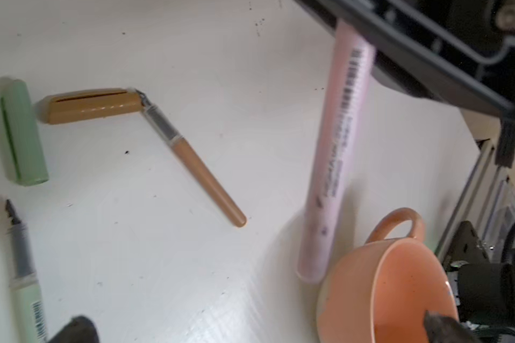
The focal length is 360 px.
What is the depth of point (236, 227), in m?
0.285
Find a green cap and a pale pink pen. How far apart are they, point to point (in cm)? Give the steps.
Green cap: pixel (17, 110), depth ≈ 21.0 cm
Pale pink pen: pixel (354, 54), depth ≈ 9.7 cm
Gap in the image plane ≈ 16.9 cm
Depth gap = 21.0 - 9.7 = 11.3 cm
Straight-line distance = sqrt(gap in the image plane^2 + depth gap^2) = sqrt(16.9^2 + 11.3^2) = 20.3 cm
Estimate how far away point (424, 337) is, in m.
0.308
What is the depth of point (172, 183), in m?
0.262
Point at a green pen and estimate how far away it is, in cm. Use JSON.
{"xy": [24, 286], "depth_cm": 19.4}
